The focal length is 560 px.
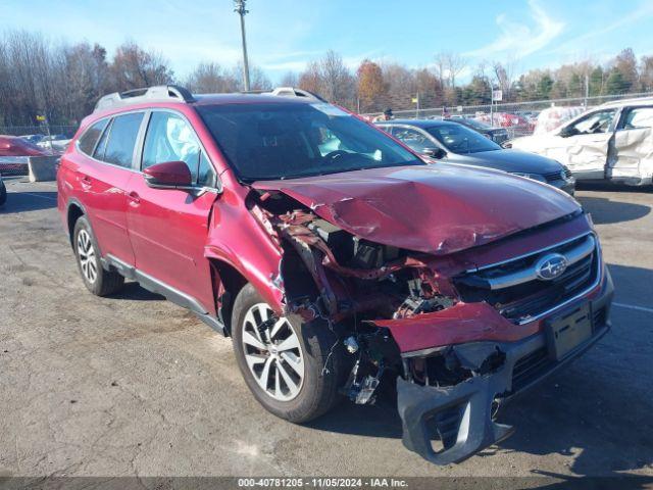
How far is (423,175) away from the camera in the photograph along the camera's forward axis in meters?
3.66

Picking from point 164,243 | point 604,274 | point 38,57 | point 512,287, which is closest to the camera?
point 512,287

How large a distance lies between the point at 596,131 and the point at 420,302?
33.5ft

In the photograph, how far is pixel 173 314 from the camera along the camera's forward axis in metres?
5.33

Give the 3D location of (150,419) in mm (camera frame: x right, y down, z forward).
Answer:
(-1106, 1093, 3510)

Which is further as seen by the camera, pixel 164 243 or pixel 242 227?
pixel 164 243

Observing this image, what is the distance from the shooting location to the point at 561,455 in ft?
9.67

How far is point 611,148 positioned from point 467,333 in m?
9.94

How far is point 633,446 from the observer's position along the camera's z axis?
9.77 ft

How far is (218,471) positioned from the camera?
296cm

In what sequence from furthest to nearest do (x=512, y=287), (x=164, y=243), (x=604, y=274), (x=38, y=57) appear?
(x=38, y=57) > (x=164, y=243) > (x=604, y=274) > (x=512, y=287)

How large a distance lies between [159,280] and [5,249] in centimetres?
555

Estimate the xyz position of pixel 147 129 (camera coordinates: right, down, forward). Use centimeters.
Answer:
(-147, -95, 459)

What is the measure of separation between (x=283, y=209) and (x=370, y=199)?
0.57 meters

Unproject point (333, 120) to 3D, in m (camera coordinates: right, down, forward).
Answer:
(0.06, -1.03, 4.64)

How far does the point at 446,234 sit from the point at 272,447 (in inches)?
60.5

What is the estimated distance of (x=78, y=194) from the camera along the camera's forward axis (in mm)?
5633

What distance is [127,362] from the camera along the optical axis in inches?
170

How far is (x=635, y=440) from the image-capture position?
9.94 feet

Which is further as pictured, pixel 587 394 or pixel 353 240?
pixel 587 394

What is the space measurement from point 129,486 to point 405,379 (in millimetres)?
1530

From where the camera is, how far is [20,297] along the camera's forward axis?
20.0ft

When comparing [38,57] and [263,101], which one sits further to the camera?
[38,57]
